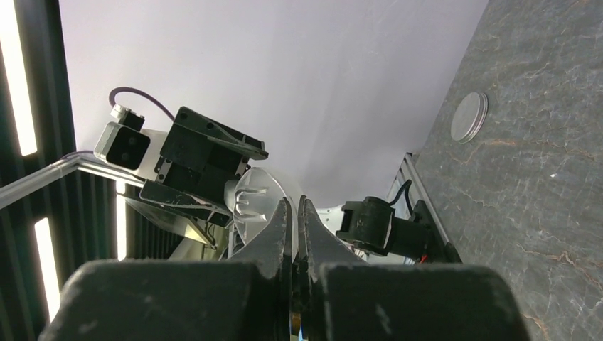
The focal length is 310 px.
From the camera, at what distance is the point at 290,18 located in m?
0.685

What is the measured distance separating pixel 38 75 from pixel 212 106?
200.5 centimetres

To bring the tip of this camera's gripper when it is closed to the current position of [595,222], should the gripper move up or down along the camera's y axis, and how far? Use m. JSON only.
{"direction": "down", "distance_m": 0.025}

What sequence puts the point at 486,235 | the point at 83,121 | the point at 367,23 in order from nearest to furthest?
1. the point at 486,235
2. the point at 367,23
3. the point at 83,121

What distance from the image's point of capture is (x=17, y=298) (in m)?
2.293

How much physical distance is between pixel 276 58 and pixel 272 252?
70.6 cm

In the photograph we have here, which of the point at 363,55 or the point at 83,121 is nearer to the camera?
the point at 363,55

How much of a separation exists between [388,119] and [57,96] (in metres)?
2.420

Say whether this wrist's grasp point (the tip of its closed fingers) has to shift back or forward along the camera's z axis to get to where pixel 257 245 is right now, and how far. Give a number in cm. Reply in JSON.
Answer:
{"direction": "back", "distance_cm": 6.1}

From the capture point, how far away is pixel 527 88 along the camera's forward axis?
383mm

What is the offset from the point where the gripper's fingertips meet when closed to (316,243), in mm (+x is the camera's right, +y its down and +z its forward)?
(6, 4, -61)

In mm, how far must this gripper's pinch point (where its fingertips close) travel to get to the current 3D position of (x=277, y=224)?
43

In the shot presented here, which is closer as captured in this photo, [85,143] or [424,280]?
[424,280]

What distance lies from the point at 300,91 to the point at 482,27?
1.285 ft

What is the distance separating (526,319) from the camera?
0.949 ft

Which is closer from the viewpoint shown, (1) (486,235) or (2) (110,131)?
(2) (110,131)

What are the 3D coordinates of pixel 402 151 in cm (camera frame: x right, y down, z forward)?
(26.2, -5.1, 78.7)

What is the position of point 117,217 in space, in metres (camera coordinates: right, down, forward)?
(-1.964, 0.498, 3.287)

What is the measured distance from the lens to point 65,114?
7.232 ft

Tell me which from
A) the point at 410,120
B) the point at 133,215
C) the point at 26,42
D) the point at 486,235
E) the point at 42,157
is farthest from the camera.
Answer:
the point at 133,215

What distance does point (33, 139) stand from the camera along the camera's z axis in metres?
2.090

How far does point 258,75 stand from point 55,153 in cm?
230.2

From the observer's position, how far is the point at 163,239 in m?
4.420

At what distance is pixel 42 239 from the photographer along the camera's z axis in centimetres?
238.6

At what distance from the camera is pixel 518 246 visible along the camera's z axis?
32.5cm

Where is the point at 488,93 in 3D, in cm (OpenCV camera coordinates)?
(29.1, -12.1, 47.1)

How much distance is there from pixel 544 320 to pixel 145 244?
172.13 inches
